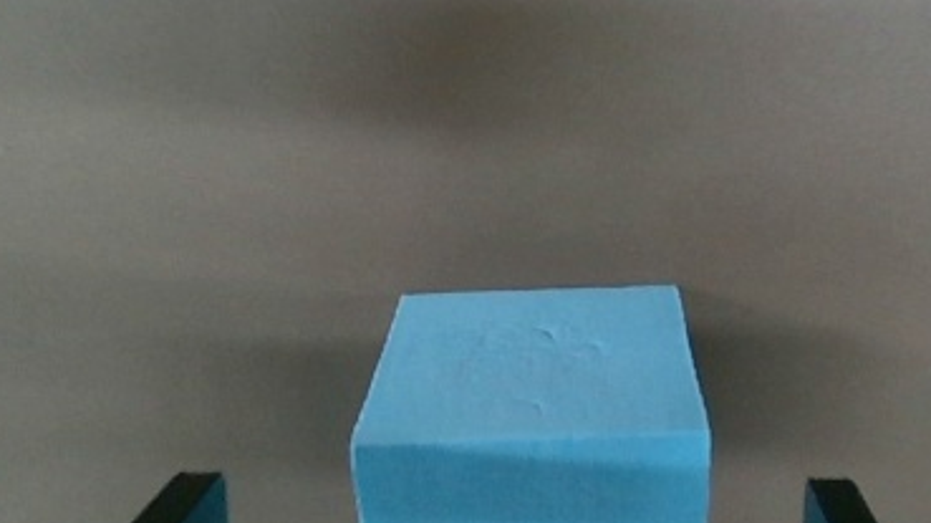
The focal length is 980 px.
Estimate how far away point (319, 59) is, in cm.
20.0
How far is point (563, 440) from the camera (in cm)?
16.3
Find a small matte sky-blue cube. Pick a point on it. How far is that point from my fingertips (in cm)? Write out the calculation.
Where the fingertips would meet: pixel (519, 497), depth ≈ 16.4 cm
Small matte sky-blue cube: pixel (531, 433), depth ≈ 16.4 cm
Ahead = object depth − fingertip depth = 16.4 − 16.4 = 0.0 cm
Right of the fingertips ≈ 0.2 cm
Down from the fingertips ≈ -1.1 cm
Total distance = √(ahead² + right² + down²) = √(0.0² + 0.2² + (-1.1)²) = 1.1 cm
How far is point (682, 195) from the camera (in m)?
0.21
